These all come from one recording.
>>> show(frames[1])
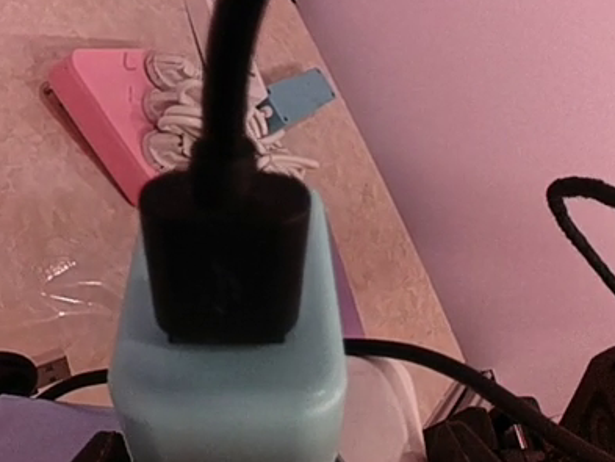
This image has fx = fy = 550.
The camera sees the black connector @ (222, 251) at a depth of 6cm.
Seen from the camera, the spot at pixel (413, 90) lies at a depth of 84cm.
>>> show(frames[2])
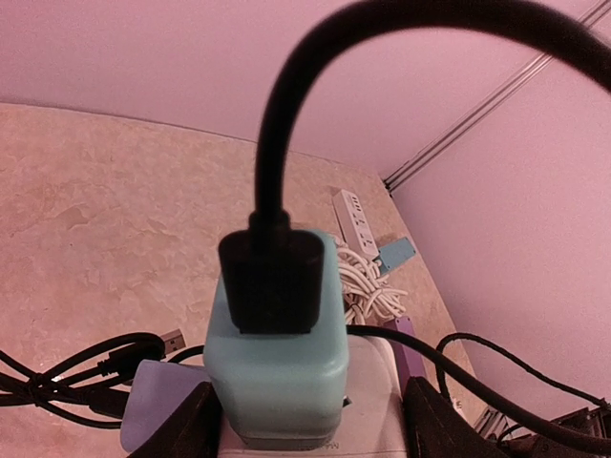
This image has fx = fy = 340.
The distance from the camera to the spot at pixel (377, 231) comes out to 76cm.
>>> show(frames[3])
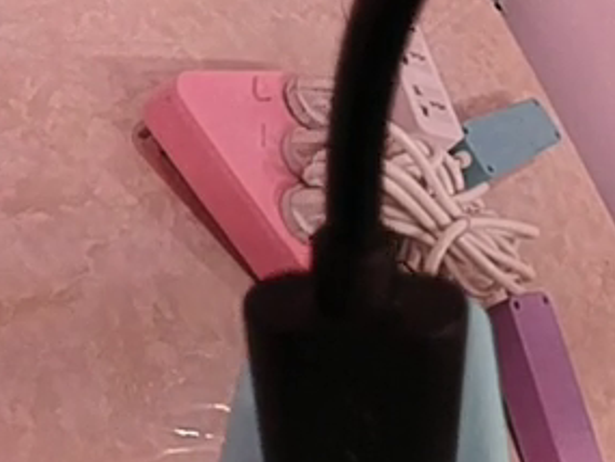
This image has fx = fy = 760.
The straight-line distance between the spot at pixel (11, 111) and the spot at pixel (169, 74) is 11cm.
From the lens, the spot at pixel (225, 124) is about 41cm away.
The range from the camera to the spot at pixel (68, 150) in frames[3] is 39cm.
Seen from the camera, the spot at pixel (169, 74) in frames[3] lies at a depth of 46cm.
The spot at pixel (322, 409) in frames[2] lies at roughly 6cm from the camera.
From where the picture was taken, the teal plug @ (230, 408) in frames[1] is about 6cm away.
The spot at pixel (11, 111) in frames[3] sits 38cm from the camera.
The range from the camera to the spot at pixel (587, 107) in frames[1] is 71cm.
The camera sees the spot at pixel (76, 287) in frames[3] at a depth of 36cm.
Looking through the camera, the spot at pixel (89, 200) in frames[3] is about 39cm away.
